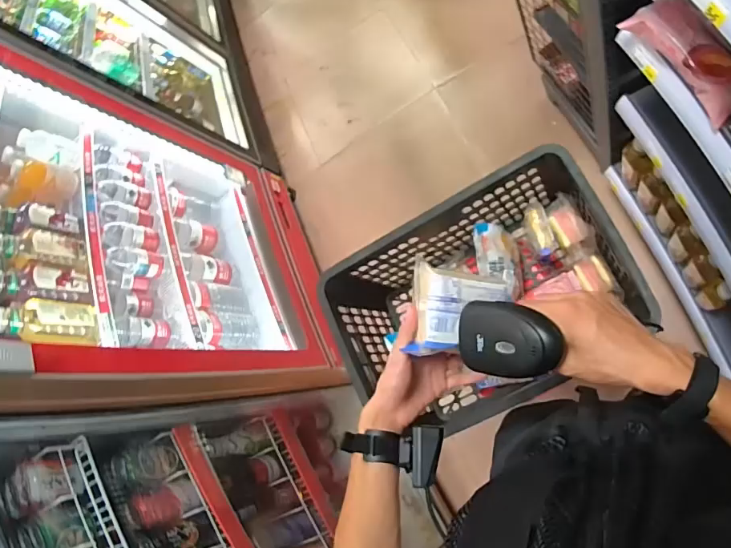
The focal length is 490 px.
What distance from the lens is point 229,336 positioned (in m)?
1.400

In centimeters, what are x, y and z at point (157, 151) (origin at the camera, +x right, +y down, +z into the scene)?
(-61.5, -34.1, 130.8)

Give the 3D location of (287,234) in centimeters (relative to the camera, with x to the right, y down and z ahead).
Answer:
(-26.5, -13.0, 165.4)

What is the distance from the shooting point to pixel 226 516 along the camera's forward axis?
0.838m

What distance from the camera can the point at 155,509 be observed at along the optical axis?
1.258 meters

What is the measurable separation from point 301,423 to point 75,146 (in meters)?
0.966

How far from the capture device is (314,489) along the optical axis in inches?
43.76

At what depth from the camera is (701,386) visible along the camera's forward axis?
307mm

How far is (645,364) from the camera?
33.4 cm

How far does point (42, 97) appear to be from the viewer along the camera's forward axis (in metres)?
0.940

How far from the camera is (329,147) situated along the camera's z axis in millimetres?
1857

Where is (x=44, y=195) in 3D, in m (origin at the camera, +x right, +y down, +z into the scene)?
(-0.807, -0.183, 1.016)

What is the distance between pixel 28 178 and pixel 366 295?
2.913ft

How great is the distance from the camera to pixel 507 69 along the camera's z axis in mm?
1611
